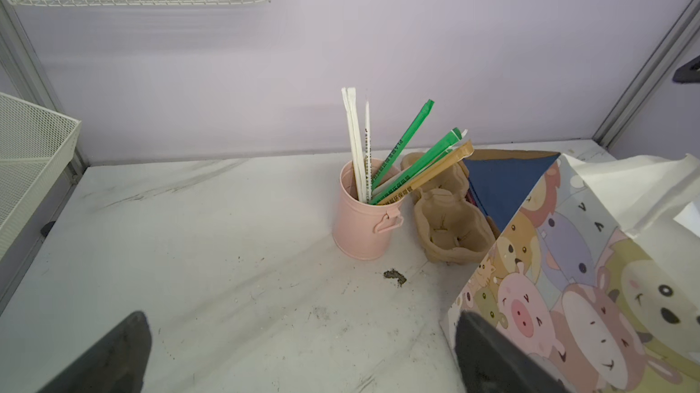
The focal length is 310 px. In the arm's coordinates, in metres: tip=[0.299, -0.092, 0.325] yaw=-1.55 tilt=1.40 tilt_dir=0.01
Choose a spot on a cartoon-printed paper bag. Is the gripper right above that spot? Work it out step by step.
Cartoon-printed paper bag: pixel (566, 286)
Spot straight below the gripper: below the picture
Gap right in the picture ≈ 0.188 m
Gap up in the picture ≈ 0.073 m
Picture right, in the arm's axes = (cos(yaw), sin(yaw)) = (cos(-1.55), sin(-1.55)) = (0.021, -1.000)
Picture up, in the arm's axes = (-sin(yaw), cos(yaw)) = (1.000, 0.021)
Move = gap right × picture right + gap up × picture up = 0.188 × (0.021, -1.000) + 0.073 × (1.000, 0.021) = (0.077, -0.186) m
Target = tip + move = (0.299, -0.092) + (0.077, -0.186) = (0.376, -0.278) m
Length of the move = √(0.077² + (-0.186)²) = 0.201 m
Lined up (within 0.02 m)? 0.201 ≥ 0.02, so no
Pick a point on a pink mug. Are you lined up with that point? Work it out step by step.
Pink mug: pixel (364, 225)
Spot straight below the gripper: below the picture
Gap right in the picture ≈ 0.095 m
Gap up in the picture ≈ 0.238 m
Picture right, in the arm's axes = (cos(yaw), sin(yaw)) = (cos(-1.55), sin(-1.55)) = (0.021, -1.000)
Picture up, in the arm's axes = (-sin(yaw), cos(yaw)) = (1.000, 0.021)
Move = gap right × picture right + gap up × picture up = 0.095 × (0.021, -1.000) + 0.238 × (1.000, 0.021) = (0.240, -0.090) m
Target = tip + move = (0.299, -0.092) + (0.240, -0.090) = (0.539, -0.182) m
Length of the move = √(0.240² + (-0.090)²) = 0.256 m
Lined up (within 0.02 m)? 0.256 ≥ 0.02, so no
